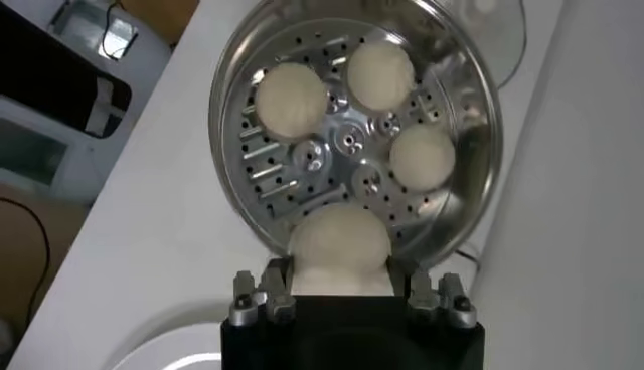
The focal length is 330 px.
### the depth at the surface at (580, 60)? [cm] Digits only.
61.2

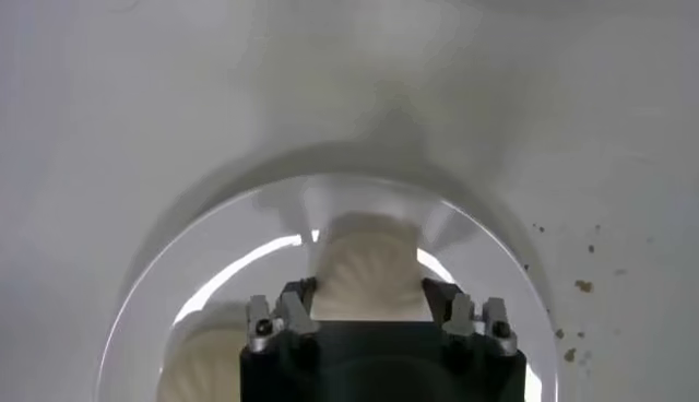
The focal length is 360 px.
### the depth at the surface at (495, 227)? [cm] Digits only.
27.2

